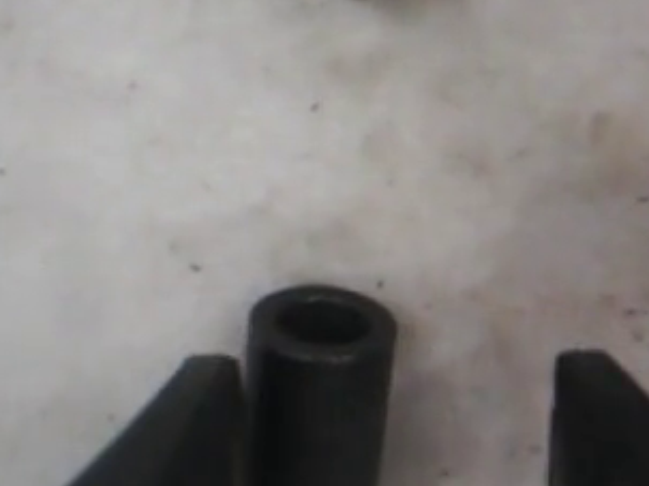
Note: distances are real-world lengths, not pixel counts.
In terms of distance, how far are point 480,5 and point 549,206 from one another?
0.087ft

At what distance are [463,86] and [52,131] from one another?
5.0 cm

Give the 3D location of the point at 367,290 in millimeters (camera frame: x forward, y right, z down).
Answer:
(133, 5, 6)

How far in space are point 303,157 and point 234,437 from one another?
0.113 ft

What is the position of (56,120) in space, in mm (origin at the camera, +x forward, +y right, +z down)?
(127, -32, -15)

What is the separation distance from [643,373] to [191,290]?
0.193 feet

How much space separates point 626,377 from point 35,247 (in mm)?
73

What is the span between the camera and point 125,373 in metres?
0.141

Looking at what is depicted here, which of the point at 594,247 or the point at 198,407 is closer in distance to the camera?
the point at 198,407

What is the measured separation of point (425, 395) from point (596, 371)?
0.111 ft

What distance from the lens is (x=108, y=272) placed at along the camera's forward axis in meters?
0.135

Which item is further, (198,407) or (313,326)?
(313,326)

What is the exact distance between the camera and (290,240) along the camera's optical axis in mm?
132

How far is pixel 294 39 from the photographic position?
0.121 m

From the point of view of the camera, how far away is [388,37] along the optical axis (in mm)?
120

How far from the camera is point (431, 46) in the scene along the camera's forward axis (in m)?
0.120

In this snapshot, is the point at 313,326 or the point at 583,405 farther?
the point at 313,326

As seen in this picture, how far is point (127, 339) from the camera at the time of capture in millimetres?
139

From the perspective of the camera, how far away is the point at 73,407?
143mm

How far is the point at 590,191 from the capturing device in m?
0.126

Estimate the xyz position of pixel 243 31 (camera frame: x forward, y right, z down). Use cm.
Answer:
(12.1, -1.0, -2.5)
